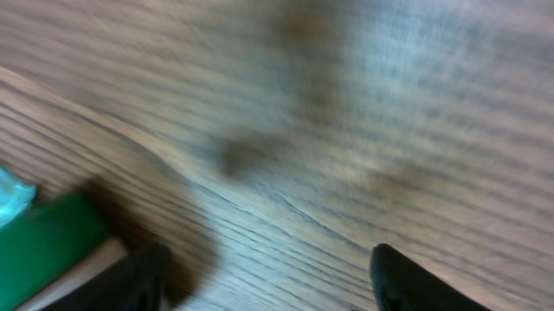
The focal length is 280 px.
How far left or right of the fingertips is the green lid at column 53, row 236? No need to be exact.
=> 91 mm left, roughly.
How far is the green lid at column 53, row 236 from me, looking through this camera? No need to be exact.
=> 115 mm, roughly.
